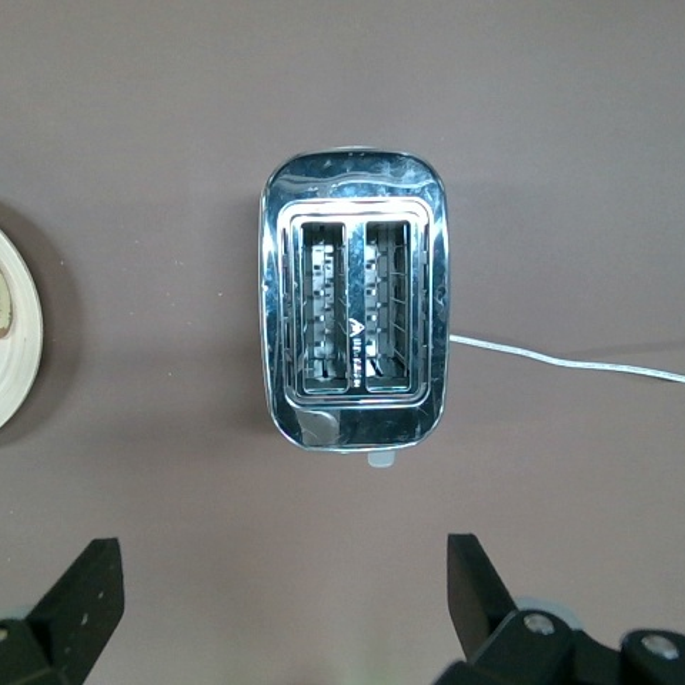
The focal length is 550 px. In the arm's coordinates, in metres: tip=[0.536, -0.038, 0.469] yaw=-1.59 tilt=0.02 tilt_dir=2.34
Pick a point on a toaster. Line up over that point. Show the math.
Toaster: at (356, 296)
Going straight down, the gripper lands at: (310, 369)
Offset right in the image ≈ 0.039 m
Offset up in the image ≈ 0.061 m
Image right, in the arm's axes = (cos(yaw), sin(yaw)) = (cos(-1.59), sin(-1.59)) = (-0.019, -1.000)
Image up, in the arm's axes = (-sin(yaw), cos(yaw)) = (1.000, -0.019)
Move = offset right * image right + offset up * image up = 0.039 * (-0.019, -1.000) + 0.061 * (1.000, -0.019) = (0.060, -0.040) m
Goal = tip + move = (0.536, -0.038) + (0.060, -0.040) = (0.596, -0.078) m
Distance to move = sqrt(0.060^2 + (-0.040)^2) = 0.072 m
Lined up before moving (within 0.02 m)? 0.072 >= 0.02, so no
